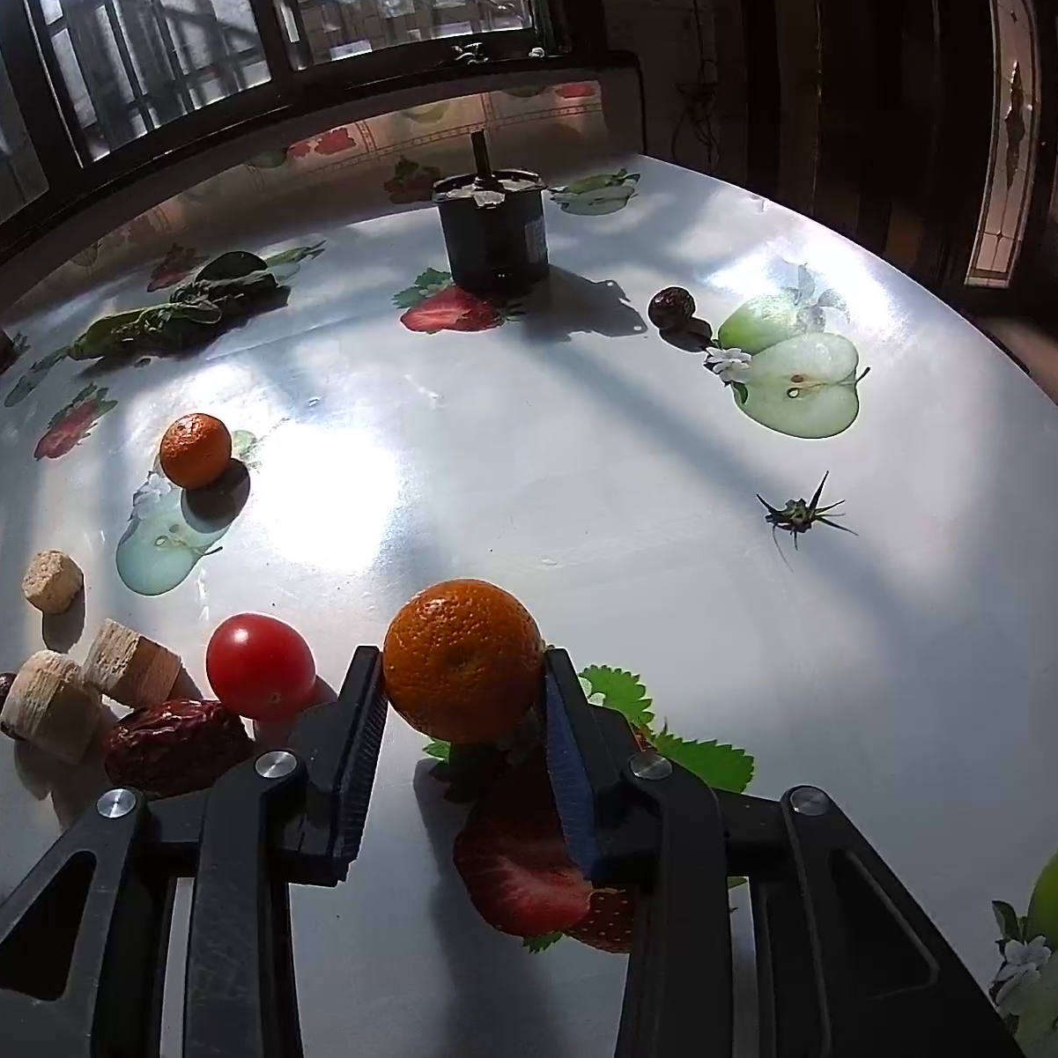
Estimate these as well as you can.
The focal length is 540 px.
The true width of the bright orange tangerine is 3.3 centimetres.
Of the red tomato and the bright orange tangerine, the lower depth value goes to the bright orange tangerine.
